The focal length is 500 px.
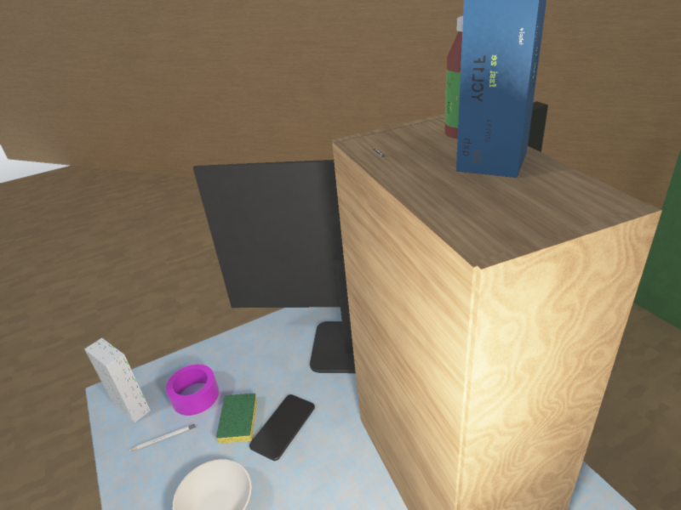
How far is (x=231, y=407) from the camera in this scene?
105.2cm

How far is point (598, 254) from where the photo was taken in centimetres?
46.5

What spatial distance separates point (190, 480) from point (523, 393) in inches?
25.96

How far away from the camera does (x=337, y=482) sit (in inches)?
36.11

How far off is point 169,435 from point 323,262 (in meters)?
0.48

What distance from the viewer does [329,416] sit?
3.417 feet

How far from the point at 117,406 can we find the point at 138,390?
0.10 meters

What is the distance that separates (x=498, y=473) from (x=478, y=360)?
0.23 meters

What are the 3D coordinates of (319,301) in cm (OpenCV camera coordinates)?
(-4.7, 10.5, 112.4)

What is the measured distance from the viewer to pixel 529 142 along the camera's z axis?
189.2 centimetres

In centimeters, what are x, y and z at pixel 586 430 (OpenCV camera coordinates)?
(32.0, 22.9, 64.6)

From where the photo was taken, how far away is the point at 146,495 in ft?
3.04

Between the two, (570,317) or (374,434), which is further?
(374,434)

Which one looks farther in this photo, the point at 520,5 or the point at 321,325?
the point at 321,325

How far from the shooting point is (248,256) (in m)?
1.07

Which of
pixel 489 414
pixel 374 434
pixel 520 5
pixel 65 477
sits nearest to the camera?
pixel 520 5

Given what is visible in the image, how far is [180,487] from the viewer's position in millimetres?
894

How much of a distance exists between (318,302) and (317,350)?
0.14m

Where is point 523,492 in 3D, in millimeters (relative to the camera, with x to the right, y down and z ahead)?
(247, 322, 671)

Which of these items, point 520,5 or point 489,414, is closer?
point 520,5

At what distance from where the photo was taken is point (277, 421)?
40.64 inches

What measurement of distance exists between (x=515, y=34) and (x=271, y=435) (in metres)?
0.84

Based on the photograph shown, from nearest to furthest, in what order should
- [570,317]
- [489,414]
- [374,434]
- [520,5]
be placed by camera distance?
[520,5]
[570,317]
[489,414]
[374,434]
